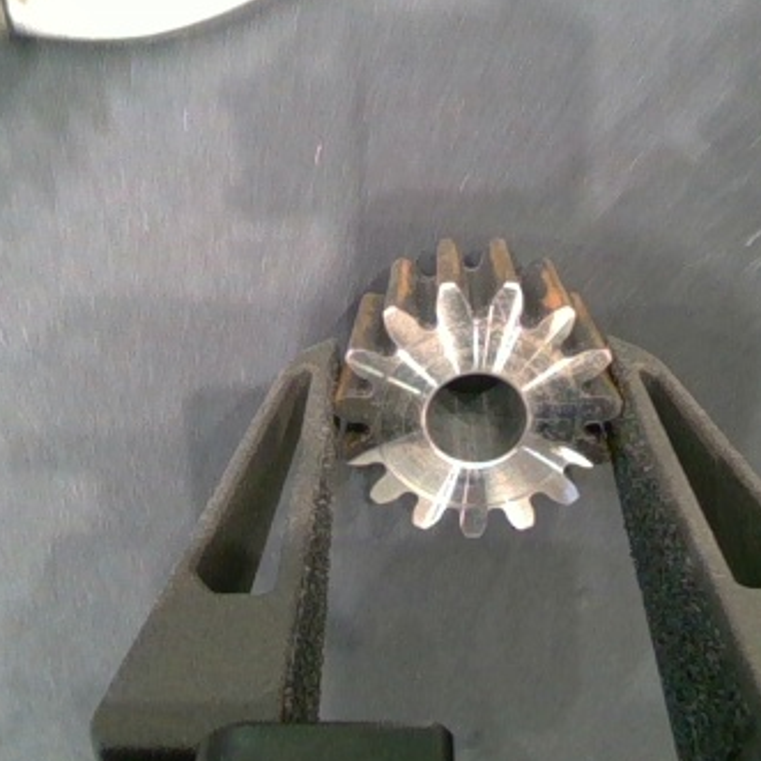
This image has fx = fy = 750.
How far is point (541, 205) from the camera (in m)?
0.129
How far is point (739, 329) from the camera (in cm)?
13.5
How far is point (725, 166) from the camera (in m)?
0.125
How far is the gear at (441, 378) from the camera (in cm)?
11.2
